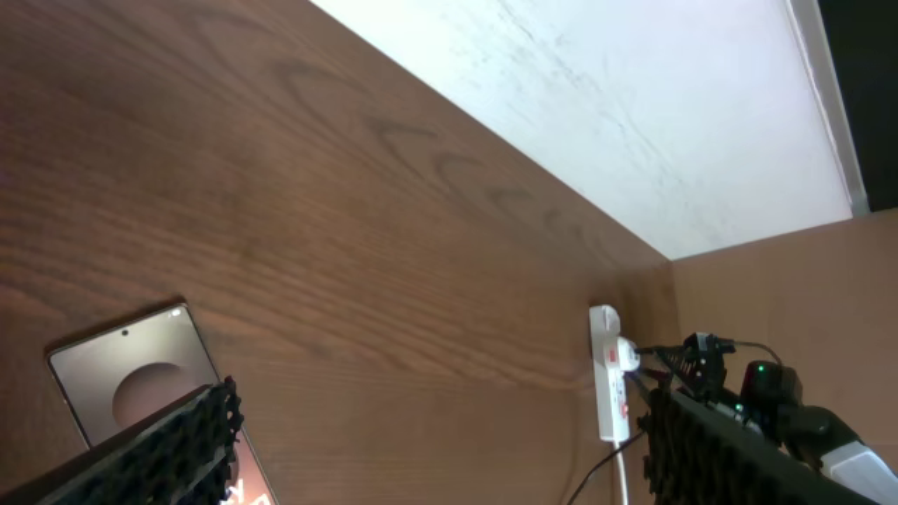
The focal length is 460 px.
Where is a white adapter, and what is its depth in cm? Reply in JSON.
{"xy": [615, 358], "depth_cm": 70.1}
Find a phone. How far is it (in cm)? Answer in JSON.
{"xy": [126, 371], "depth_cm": 28.4}
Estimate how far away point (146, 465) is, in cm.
6.7
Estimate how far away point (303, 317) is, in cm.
38.3
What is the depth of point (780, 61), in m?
0.54
